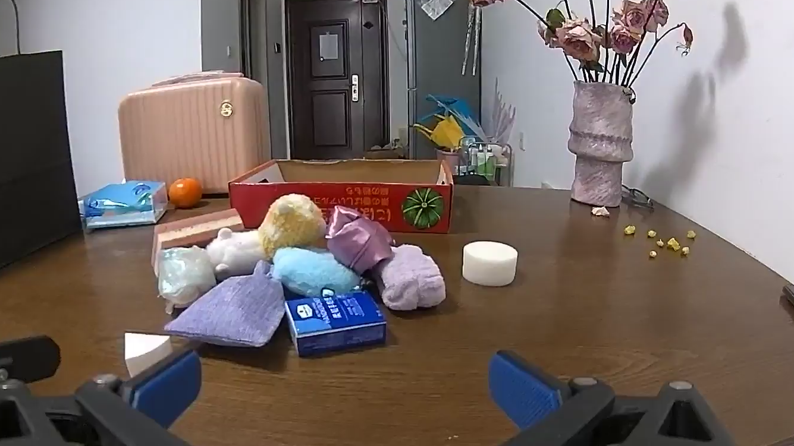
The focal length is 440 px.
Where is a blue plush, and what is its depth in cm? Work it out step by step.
Position in the image: (316, 272)
Opposite edges: (271, 270), (359, 276)
Apparent size = sqrt((359 - 271)^2 + (276 - 270)^2) = 88 px
Actual size ≈ 8.3 cm
Distance = focal length * actual size / apparent size = 440 * 8.3 / 88 = 41.5 cm
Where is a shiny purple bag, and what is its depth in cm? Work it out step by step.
Position in the image: (360, 236)
Opposite edges: (329, 222), (385, 260)
Apparent size = sqrt((385 - 329)^2 + (260 - 222)^2) = 68 px
Actual size ≈ 6.4 cm
Distance = focal length * actual size / apparent size = 440 * 6.4 / 68 = 41.4 cm
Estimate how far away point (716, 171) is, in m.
0.599
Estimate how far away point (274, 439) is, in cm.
25.6
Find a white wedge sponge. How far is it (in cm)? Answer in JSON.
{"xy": [146, 346], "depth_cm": 31.8}
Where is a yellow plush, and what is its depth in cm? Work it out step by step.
Position in the image: (292, 224)
Opposite edges: (257, 232), (323, 215)
Apparent size = sqrt((323 - 257)^2 + (232 - 215)^2) = 68 px
Actual size ≈ 7.3 cm
Distance = focal length * actual size / apparent size = 440 * 7.3 / 68 = 47.2 cm
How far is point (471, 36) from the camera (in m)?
2.970
